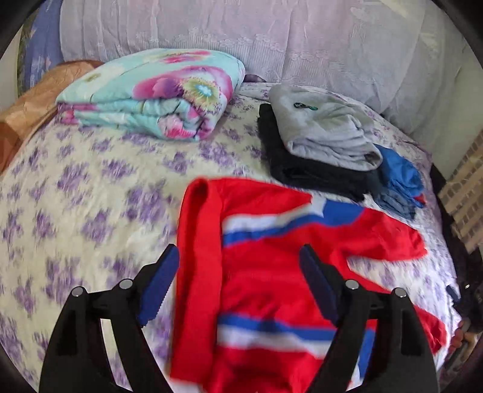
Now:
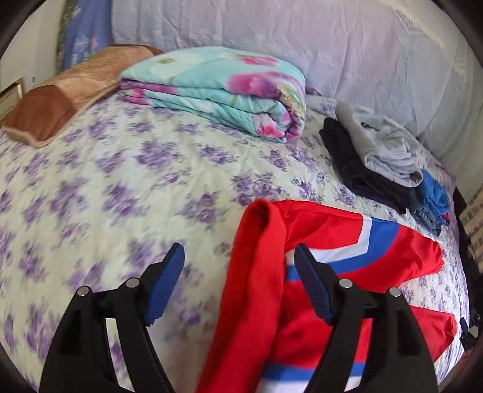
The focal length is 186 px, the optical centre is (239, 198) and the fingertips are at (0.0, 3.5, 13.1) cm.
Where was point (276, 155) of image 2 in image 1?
[180, 158]
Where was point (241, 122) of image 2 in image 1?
[149, 129]
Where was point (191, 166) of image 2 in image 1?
[93, 185]
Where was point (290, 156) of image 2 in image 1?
[197, 156]
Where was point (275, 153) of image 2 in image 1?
[179, 156]
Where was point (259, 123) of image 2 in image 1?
[164, 127]
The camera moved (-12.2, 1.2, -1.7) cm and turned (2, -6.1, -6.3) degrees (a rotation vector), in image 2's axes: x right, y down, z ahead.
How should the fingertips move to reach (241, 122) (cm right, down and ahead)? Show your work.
In image 1: (149, 129)
Lens distortion: too large to triangulate
Depth: about 33.2 cm
Right of the camera: about 0.4 cm
Down from the camera: about -14.4 cm
From the fingertips = (right, down, depth) - fingertips = (0.4, -14.4, 33.2) - (0.0, 3.5, 13.1) = (0.4, -17.9, 20.1) cm
Between the fingers? no
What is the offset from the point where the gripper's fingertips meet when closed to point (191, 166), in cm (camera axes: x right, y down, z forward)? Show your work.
In image 1: (93, 185)
Lens distortion: too large to triangulate
Depth: about 25.3 cm
Right of the camera: about -6.7 cm
Down from the camera: about -4.6 cm
From the fingertips = (right, down, depth) - fingertips = (-6.7, -4.6, 25.3) - (0.0, 3.5, 13.1) = (-6.7, -8.1, 12.2) cm
Between the fingers? no
